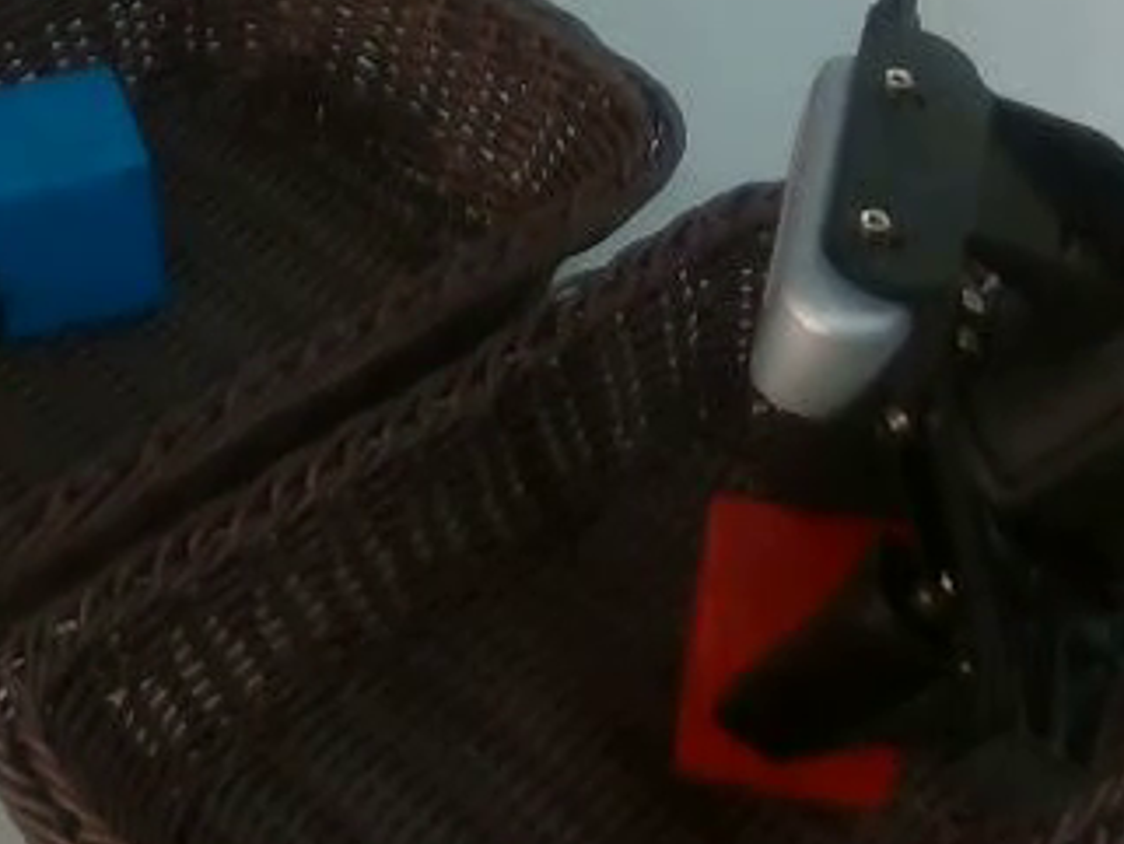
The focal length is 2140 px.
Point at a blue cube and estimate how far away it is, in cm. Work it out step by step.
Pixel: (57, 201)
Edges: (35, 79), (85, 329)
Size in the image = sqrt((85 - 35)**2 + (329 - 79)**2) = 255 px
Actual size ~ 7.0 cm
Depth = focal length * actual size / size in the image = 2140 * 7.0 / 255 = 58.7 cm
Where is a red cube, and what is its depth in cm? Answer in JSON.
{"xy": [737, 600], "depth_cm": 49.1}
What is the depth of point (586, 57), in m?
0.610
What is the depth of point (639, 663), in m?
0.541
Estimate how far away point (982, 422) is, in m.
0.414
